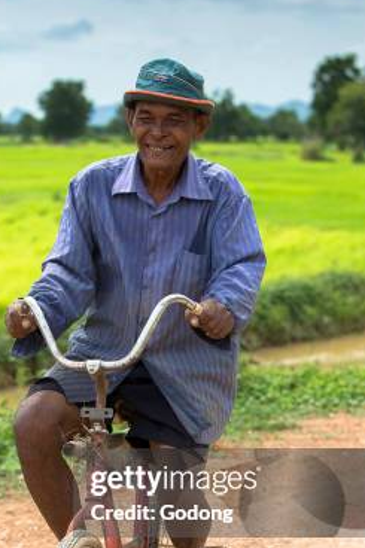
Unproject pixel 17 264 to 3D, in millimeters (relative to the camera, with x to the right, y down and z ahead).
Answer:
(-2017, -119, 16005)

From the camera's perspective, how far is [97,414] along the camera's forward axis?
3284 millimetres

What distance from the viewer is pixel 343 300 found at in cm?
1632

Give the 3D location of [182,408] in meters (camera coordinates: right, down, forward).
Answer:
(0.00, 0.37, 3.64)

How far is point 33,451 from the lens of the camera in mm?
3435

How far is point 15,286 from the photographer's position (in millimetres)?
14549

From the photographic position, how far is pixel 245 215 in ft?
12.3

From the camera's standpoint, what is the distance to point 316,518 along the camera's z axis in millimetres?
6337

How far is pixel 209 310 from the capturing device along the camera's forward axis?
335 centimetres

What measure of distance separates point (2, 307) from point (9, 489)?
6.78 metres

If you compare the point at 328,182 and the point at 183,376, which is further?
the point at 328,182

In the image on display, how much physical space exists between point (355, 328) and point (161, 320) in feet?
42.8

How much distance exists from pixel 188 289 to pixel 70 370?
43 centimetres

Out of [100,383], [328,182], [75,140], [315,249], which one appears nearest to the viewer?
[100,383]

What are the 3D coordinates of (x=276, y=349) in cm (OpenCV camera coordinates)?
(107, 86, 1503)

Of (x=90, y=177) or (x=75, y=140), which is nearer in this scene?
(x=90, y=177)

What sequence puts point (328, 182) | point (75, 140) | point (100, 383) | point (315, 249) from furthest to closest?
point (75, 140), point (328, 182), point (315, 249), point (100, 383)

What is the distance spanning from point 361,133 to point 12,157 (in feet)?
52.3

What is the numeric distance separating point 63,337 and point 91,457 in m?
8.91

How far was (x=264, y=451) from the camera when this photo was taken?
747 centimetres

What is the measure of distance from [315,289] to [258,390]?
6687 mm

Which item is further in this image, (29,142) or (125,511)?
(29,142)

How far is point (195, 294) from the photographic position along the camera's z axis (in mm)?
3718
